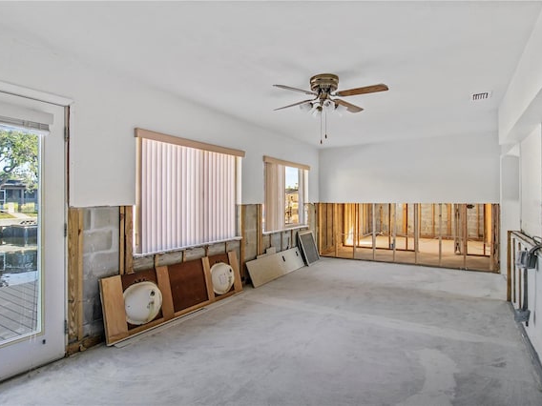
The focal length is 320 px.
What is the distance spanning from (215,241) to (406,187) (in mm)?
4509

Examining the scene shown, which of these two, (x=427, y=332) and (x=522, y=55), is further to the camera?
(x=427, y=332)

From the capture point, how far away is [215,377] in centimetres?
253

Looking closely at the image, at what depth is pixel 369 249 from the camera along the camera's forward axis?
28.4ft

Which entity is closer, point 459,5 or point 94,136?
point 459,5

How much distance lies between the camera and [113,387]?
2.38 m

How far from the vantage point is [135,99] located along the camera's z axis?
11.4ft

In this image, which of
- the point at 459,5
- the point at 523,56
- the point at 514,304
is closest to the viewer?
the point at 459,5

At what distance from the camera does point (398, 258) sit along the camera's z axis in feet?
24.7

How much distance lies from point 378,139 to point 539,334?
4711 millimetres

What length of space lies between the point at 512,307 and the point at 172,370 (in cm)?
416

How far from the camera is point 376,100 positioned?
13.8ft

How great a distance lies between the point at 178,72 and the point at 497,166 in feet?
19.7

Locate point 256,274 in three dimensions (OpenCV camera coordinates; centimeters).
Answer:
(-25, 117, 532)

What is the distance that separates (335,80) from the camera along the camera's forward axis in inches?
130

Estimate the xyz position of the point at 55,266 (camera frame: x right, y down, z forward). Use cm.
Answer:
(-190, 56, 280)

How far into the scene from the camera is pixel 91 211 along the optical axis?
3088mm

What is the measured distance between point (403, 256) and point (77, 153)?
707cm

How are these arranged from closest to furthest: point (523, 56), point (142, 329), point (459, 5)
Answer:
point (459, 5)
point (523, 56)
point (142, 329)

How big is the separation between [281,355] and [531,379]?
196 centimetres

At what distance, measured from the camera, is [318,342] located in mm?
3180

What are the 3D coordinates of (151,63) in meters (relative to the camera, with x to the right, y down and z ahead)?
(-1.13, -1.31, 3.02)
